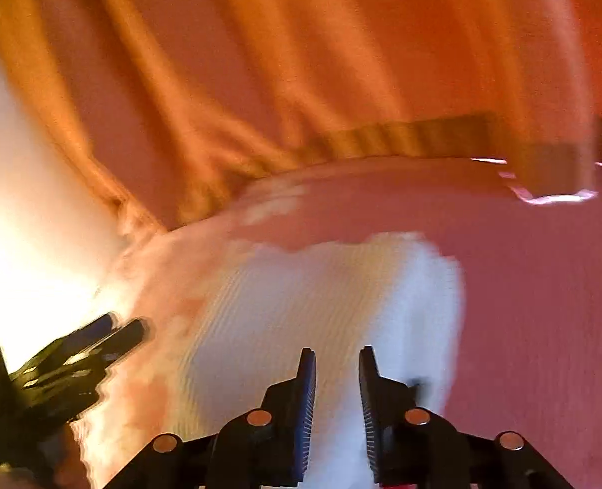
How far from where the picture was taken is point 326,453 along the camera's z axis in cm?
13.7

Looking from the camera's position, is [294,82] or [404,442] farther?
[294,82]

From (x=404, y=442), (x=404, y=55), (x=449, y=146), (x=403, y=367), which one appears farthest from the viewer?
(x=449, y=146)

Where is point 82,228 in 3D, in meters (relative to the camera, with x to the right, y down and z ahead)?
(-0.568, -0.061, 0.653)

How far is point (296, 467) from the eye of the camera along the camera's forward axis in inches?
2.44

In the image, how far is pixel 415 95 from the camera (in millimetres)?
327

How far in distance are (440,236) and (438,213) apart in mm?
36

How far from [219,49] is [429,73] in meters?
0.271

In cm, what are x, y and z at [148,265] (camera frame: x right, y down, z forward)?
(-30.8, 3.4, 56.9)

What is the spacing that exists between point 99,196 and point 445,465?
839 mm

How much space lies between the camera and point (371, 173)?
0.420 meters

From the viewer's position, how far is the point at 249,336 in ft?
0.744

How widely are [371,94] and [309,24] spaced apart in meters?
0.119

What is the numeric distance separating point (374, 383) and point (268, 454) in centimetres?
4.2

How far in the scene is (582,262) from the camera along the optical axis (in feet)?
0.641

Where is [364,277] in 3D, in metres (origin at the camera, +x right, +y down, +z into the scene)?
(0.046, 0.024, 0.220)

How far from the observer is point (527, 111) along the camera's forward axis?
0.733 feet

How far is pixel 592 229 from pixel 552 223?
0.049 metres

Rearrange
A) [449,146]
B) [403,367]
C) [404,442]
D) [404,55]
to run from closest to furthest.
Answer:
1. [404,442]
2. [403,367]
3. [404,55]
4. [449,146]

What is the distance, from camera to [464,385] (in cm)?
18.9

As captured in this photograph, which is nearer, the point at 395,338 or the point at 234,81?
the point at 395,338

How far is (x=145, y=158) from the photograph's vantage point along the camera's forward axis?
1.660ft
